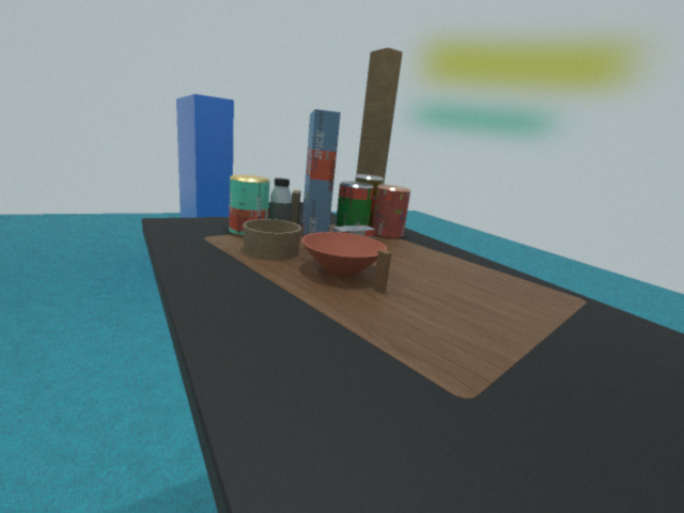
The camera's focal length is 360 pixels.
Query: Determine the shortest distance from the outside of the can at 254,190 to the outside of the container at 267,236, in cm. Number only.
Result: 3.3
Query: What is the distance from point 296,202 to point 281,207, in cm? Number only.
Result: 6.0
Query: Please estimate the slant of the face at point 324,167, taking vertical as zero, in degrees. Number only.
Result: 0
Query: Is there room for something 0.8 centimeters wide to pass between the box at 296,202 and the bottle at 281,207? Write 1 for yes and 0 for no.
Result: 1
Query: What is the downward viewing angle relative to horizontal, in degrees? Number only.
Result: 18
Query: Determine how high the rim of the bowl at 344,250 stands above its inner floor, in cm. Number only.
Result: 4.3
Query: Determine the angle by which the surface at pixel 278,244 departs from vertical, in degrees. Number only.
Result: 3
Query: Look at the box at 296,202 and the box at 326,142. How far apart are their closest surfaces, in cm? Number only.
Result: 0.9
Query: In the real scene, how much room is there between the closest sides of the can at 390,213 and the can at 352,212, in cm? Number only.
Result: 1.0
